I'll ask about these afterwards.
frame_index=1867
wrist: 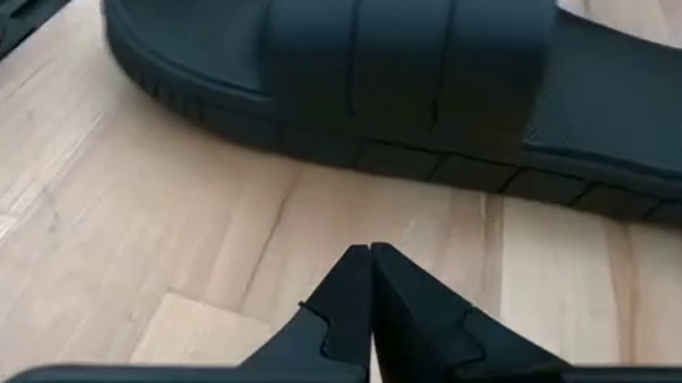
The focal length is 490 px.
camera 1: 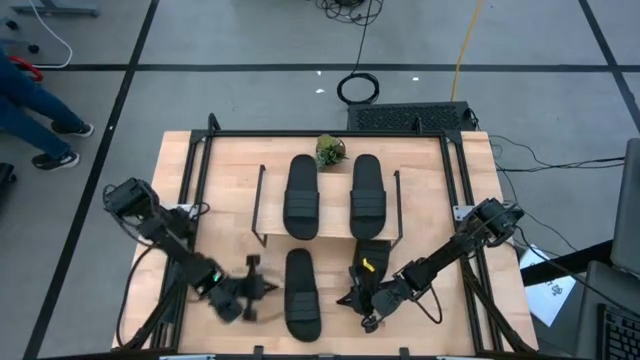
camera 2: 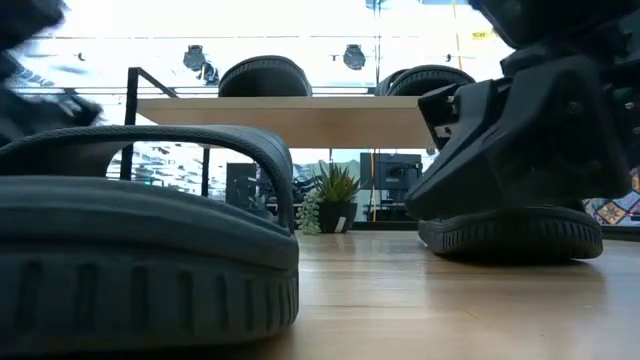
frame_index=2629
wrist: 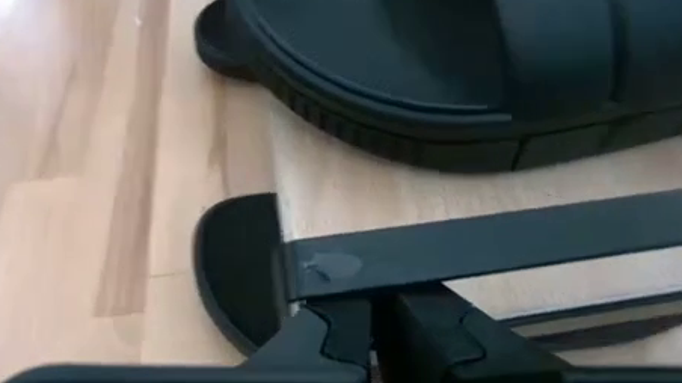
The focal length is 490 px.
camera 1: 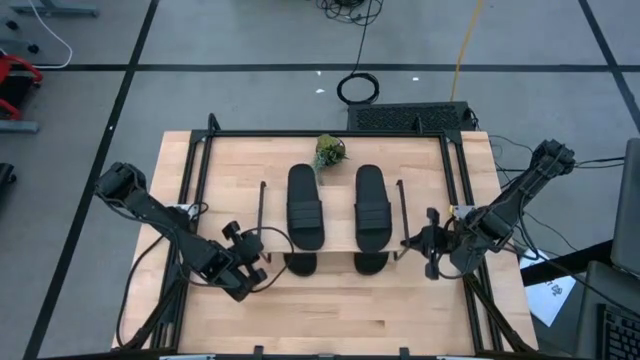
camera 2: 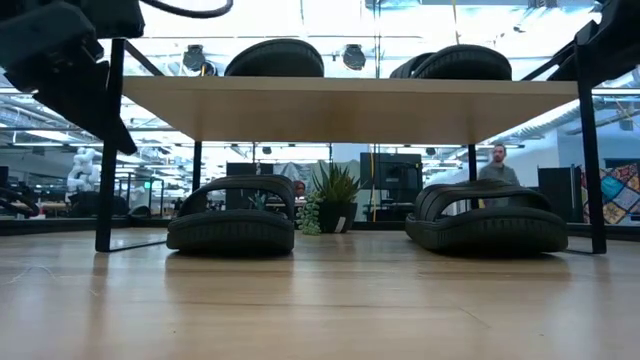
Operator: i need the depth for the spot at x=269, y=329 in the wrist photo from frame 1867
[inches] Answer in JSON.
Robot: {"answer_in": 5.1}
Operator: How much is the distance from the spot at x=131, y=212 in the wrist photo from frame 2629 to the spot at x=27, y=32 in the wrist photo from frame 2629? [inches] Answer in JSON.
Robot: {"answer_in": 8.7}
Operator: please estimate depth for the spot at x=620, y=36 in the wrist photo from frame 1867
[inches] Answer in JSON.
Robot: {"answer_in": 8.3}
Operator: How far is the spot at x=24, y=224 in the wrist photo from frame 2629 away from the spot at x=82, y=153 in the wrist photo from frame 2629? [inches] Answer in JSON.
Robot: {"answer_in": 2.3}
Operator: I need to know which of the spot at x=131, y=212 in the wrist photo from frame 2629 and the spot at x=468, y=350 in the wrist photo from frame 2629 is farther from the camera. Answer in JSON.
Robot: {"answer": "spot at x=131, y=212 in the wrist photo from frame 2629"}
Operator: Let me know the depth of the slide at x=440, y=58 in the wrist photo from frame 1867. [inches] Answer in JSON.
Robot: {"answer_in": 5.6}
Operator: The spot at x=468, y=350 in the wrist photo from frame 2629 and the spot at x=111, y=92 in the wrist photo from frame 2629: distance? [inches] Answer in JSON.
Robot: {"answer_in": 14.1}
